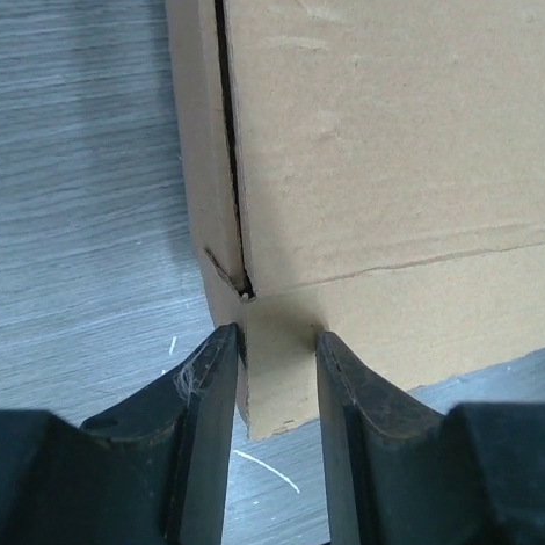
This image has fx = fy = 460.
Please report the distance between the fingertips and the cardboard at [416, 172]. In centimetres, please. 6.9 centimetres.
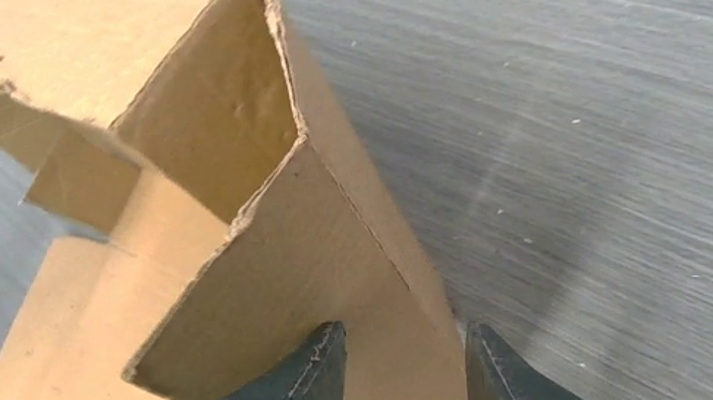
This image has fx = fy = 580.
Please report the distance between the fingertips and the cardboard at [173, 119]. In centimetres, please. 7.9 centimetres.
